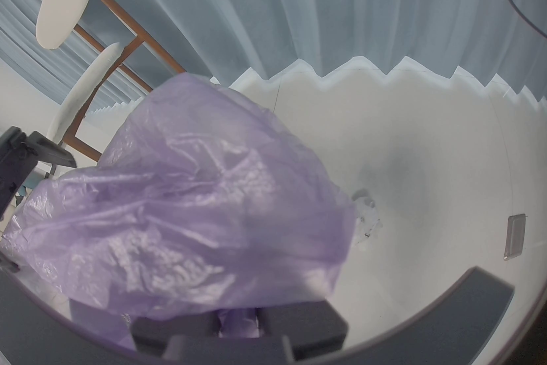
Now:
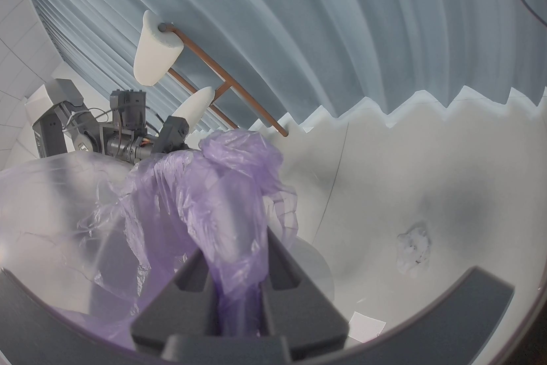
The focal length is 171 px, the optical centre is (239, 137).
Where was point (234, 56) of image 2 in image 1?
[150, 7]
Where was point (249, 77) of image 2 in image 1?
[168, 33]
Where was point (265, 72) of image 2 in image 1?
[186, 25]
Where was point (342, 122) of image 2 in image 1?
[273, 85]
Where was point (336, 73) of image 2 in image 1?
[268, 28]
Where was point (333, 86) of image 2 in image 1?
[264, 43]
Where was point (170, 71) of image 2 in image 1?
[76, 28]
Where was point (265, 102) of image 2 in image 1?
[186, 62]
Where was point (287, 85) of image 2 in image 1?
[211, 42]
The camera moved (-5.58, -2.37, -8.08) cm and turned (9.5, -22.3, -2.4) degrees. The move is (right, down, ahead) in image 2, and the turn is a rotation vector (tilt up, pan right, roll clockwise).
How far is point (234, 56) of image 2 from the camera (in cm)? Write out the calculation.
In image 1: (150, 7)
Lens distortion: too large to triangulate
Depth by eye ≈ 68.4 cm
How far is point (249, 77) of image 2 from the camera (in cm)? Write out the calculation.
In image 1: (168, 33)
Lens distortion: too large to triangulate
Depth by eye ≈ 74.0 cm
